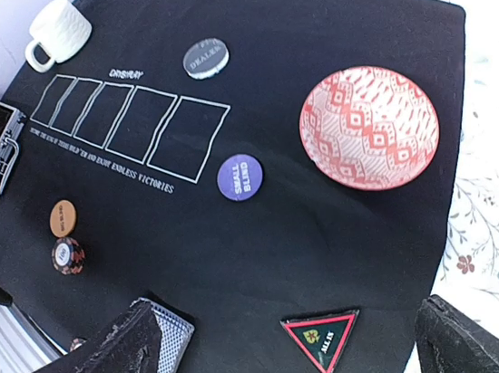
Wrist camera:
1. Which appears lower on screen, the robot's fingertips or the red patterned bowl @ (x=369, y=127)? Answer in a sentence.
In the picture, the robot's fingertips appear lower than the red patterned bowl @ (x=369, y=127).
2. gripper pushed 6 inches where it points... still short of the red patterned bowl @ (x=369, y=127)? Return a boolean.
true
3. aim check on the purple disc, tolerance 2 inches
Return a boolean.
false
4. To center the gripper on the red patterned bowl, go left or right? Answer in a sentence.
For the red patterned bowl, it's right.
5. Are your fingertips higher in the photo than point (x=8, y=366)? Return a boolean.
True.
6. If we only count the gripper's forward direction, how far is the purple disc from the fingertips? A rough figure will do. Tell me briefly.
Close to 8 inches.
